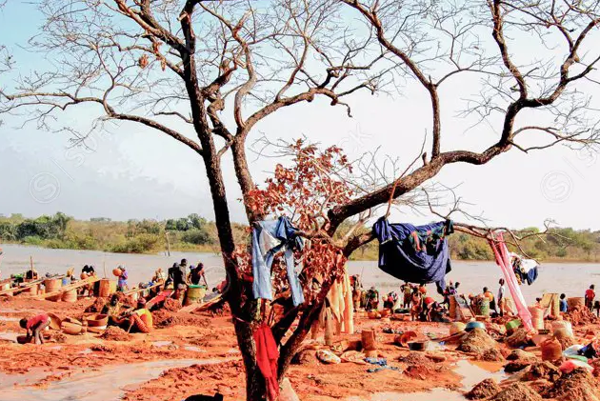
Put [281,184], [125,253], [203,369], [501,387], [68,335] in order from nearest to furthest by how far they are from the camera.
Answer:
[281,184] → [501,387] → [203,369] → [68,335] → [125,253]

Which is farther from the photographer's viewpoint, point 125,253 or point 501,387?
point 125,253

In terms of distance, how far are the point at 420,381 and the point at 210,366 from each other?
3.84 m

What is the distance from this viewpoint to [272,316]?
7657 millimetres

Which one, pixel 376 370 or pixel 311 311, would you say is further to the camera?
pixel 376 370

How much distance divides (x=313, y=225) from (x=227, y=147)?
5.49ft

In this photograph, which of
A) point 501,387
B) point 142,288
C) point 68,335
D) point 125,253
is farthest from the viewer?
point 125,253

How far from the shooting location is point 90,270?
24.5 meters

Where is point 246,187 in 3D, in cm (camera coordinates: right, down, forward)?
(-62, -15, 766)

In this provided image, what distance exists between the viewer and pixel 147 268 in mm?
38518

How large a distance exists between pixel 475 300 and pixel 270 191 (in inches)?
628

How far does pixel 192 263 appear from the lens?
46.7 meters

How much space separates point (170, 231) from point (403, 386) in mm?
53662

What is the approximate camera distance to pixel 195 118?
24.7 feet

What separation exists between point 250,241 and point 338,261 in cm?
99

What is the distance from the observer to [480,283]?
34456 millimetres

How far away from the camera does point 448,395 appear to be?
994 cm

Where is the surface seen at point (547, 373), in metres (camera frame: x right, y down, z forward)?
(4.21, 2.96, 10.38)

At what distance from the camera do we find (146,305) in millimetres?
17408

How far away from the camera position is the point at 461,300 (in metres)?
19.7

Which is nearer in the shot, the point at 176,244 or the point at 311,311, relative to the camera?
the point at 311,311

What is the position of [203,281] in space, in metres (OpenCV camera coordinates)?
(-3.19, 2.72, 21.69)

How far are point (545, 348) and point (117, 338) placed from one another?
9.27m
